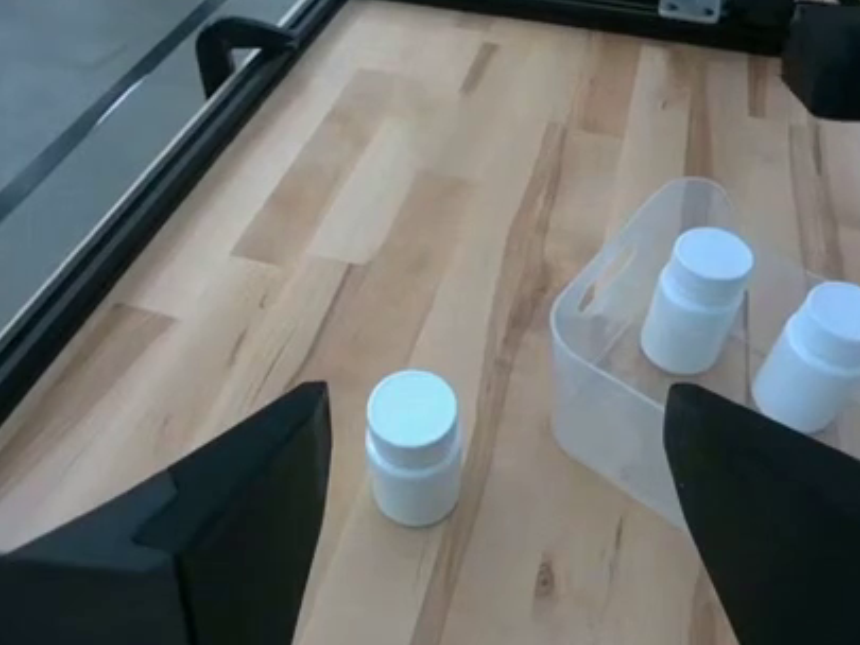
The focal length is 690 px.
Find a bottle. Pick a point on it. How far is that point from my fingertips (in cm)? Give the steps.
Where the fingertips would meet: pixel (502, 415), depth ≈ 11.0 cm
Bottle: pixel (703, 276), depth ≈ 32.2 cm
Forward = object depth - fingertip depth = 32.2 - 11.0 = 21.2 cm
Right of the fingertips ≈ 11.4 cm
Down from the fingertips ≈ -2.8 cm
Total distance = √(forward² + right² + down²) = √(21.2² + 11.4² + (-2.8)²) = 24.2 cm
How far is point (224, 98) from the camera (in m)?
0.532
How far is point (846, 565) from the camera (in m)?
0.066
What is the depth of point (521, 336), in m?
0.397
